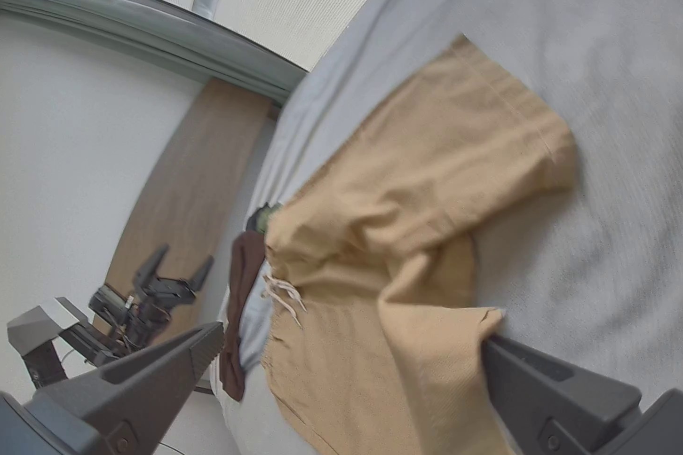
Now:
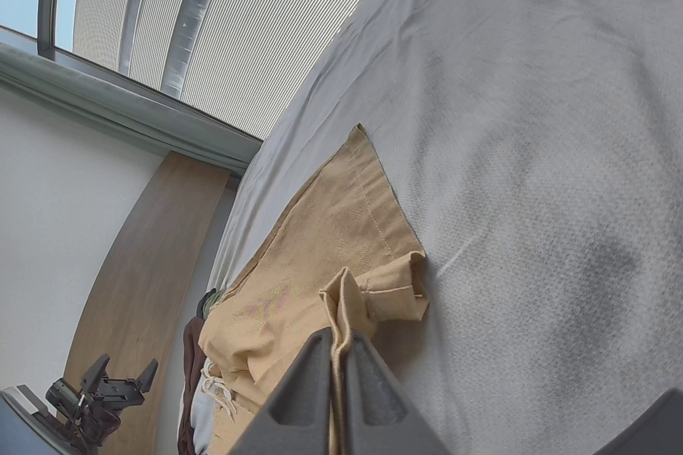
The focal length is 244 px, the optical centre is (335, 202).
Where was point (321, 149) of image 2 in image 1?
[409, 58]
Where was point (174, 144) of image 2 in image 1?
[216, 69]
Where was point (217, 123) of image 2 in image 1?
[262, 49]
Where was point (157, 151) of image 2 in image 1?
[198, 77]
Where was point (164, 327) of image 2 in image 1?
[204, 247]
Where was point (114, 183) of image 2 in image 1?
[153, 109]
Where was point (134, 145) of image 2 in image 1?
[173, 71]
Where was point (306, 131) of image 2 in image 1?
[382, 47]
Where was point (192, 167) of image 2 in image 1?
[233, 93]
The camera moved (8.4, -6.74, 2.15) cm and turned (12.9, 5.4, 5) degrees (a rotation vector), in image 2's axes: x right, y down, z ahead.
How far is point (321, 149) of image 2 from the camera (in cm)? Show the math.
Match in image 1: (409, 58)
Lens distortion: too large to triangulate
Depth ≈ 35.4 cm
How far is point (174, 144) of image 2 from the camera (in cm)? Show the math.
Match in image 1: (216, 69)
Lens distortion: too large to triangulate
Depth ≈ 117.5 cm
